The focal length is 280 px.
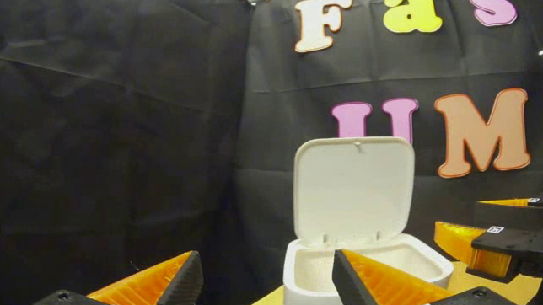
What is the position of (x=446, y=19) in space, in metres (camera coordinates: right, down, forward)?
(0.653, -0.531, 0.708)

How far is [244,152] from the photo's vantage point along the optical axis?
1153mm

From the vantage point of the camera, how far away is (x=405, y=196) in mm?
405

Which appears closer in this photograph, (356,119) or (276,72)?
(356,119)

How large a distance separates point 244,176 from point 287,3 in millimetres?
934

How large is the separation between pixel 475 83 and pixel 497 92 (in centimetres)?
8.9

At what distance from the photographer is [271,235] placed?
1081 mm

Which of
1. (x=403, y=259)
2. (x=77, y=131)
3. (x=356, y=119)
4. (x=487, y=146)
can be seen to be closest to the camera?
(x=403, y=259)

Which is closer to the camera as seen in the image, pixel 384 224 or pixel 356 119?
pixel 384 224

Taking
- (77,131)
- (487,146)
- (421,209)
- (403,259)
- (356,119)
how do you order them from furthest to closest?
(356,119) → (421,209) → (487,146) → (77,131) → (403,259)

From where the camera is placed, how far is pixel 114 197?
55.4 cm

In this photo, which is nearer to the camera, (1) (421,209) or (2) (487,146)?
(2) (487,146)

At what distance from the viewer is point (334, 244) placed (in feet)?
1.39

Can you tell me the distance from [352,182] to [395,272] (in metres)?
0.32

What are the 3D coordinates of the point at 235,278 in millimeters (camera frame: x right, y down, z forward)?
(-159, 656, 1085)

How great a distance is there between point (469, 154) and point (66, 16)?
1186mm

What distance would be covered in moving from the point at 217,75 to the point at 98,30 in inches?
20.91

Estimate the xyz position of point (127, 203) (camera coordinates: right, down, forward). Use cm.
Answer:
(-35.8, 15.5, 59.3)

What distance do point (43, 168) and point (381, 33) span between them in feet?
3.74

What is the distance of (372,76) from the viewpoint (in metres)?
0.89

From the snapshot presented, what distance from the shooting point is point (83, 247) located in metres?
0.46

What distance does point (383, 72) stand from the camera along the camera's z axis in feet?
2.83

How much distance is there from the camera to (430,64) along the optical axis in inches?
30.08
